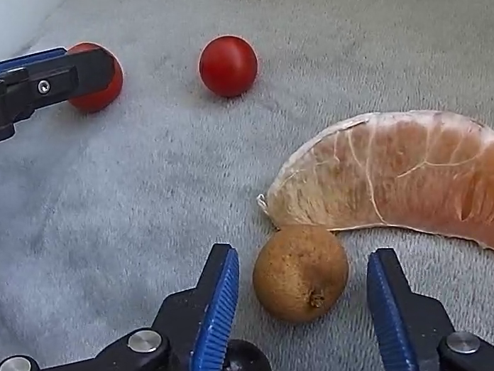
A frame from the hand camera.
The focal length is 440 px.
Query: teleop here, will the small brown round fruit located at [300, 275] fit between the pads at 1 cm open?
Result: no
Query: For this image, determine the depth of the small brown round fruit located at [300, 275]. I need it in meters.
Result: Approximately 0.114 m.
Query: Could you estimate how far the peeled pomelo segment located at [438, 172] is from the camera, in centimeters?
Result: Estimated at 12.8 cm.
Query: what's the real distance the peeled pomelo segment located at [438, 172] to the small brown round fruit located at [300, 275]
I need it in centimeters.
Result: It comes to 5.1 cm.
